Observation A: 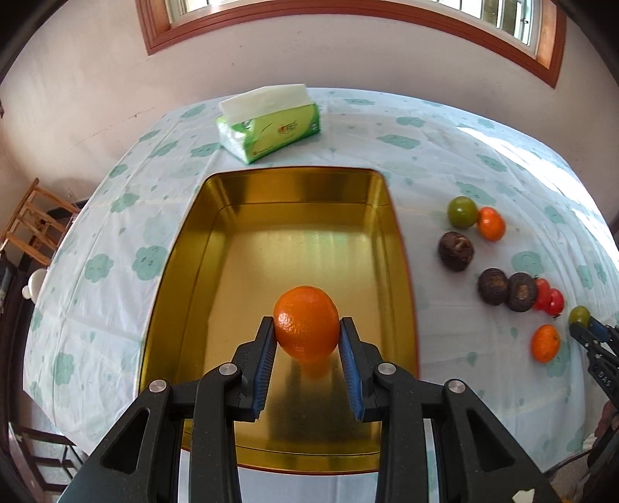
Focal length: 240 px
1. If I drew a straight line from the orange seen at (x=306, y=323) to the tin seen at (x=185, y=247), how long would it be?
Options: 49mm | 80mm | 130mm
130mm
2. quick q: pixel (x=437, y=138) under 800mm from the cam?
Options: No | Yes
Yes
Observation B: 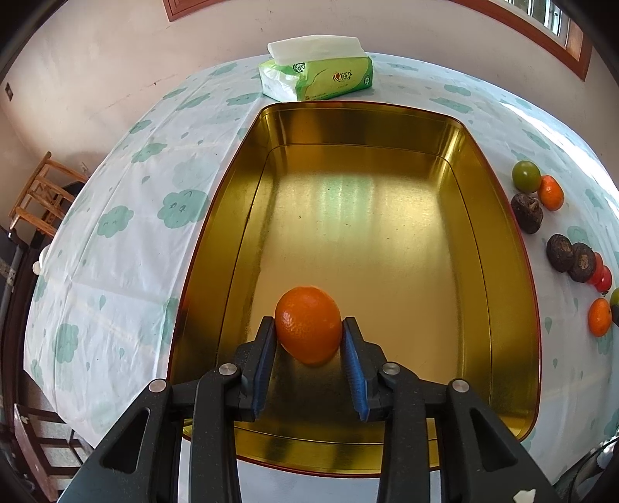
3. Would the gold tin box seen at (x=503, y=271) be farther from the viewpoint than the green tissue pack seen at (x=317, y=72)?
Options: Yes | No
No
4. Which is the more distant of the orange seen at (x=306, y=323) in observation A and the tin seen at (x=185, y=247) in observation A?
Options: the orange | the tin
the tin
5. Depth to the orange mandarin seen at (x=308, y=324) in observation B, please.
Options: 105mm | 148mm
105mm
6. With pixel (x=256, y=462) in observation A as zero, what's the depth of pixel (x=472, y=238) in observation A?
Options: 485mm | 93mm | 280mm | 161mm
93mm
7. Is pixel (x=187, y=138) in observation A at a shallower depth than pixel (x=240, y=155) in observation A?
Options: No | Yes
No
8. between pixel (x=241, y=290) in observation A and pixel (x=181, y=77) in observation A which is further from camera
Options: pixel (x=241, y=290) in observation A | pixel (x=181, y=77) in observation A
pixel (x=181, y=77) in observation A
